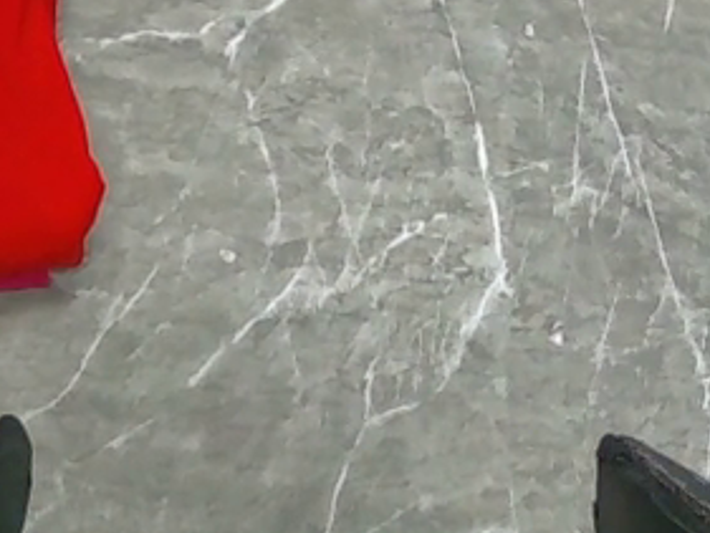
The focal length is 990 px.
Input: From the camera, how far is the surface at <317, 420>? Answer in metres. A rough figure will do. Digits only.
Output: 0.44
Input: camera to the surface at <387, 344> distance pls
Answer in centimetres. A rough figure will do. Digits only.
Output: 47
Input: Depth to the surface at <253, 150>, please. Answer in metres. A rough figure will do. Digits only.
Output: 0.49
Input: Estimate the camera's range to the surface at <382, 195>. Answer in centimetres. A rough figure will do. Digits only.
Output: 51
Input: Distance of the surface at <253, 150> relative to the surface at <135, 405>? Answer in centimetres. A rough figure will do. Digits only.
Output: 14
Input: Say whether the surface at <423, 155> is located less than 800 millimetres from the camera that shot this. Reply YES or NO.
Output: YES
